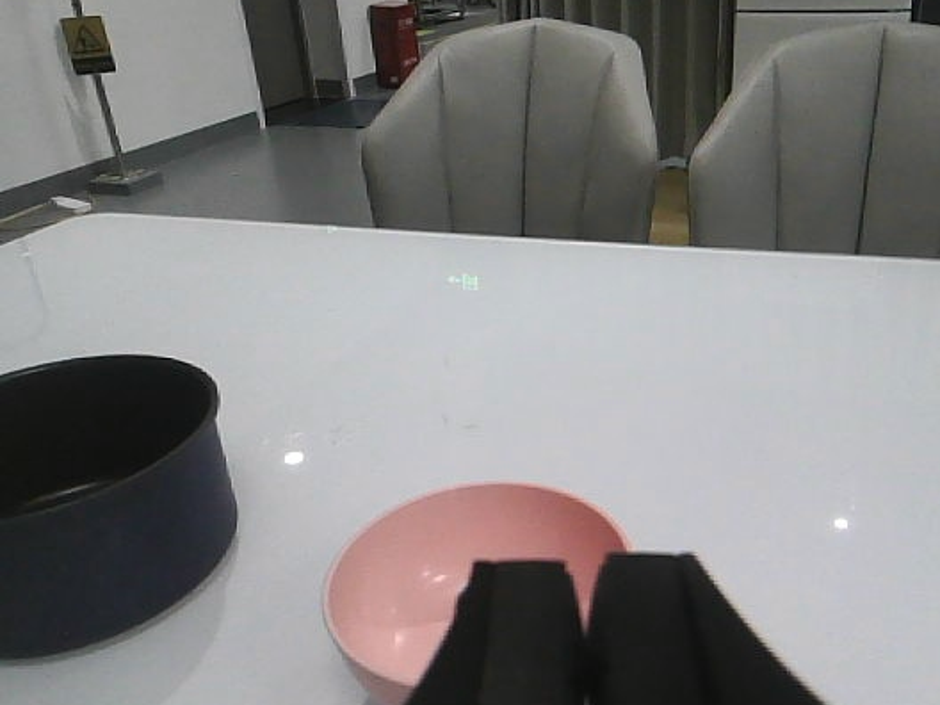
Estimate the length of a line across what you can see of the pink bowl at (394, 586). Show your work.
Real size ≈ 13.0 cm
Edge pixels: (333, 636), (599, 509)
Size in the image = √((599 - 333)² + (636 - 509)²) = 295 px
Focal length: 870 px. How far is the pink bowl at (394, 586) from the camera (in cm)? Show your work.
Distance = focal length · real size / size in the image = 870 · 13.0 / 295 = 38.3 cm
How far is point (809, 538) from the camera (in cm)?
48.8
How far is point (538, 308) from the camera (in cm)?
79.0
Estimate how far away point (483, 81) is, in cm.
141.4
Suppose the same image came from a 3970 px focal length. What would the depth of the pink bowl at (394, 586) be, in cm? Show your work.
Distance = focal length · real size / size in the image = 3970 · 13.0 / 295 = 174.9 cm
